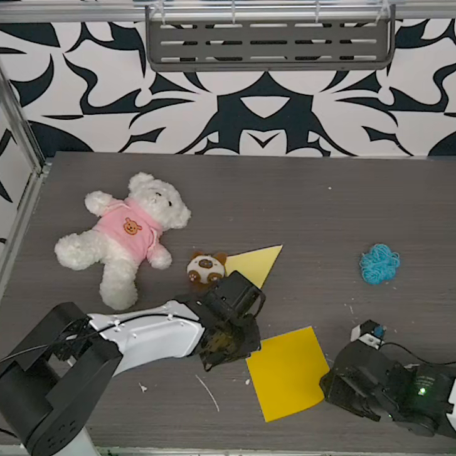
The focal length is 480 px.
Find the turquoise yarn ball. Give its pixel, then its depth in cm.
(378, 265), 99.9 cm
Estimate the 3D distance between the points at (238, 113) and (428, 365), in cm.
73.4
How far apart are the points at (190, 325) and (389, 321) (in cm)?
49.5
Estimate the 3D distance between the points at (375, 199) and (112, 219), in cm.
64.0
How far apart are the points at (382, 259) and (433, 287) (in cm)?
12.0
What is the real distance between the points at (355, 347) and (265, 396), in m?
0.245
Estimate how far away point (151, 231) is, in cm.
99.9
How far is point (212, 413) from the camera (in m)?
0.843
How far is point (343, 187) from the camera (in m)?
1.200
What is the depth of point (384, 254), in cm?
101.7
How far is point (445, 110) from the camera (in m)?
1.167
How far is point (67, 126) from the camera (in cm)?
118.8
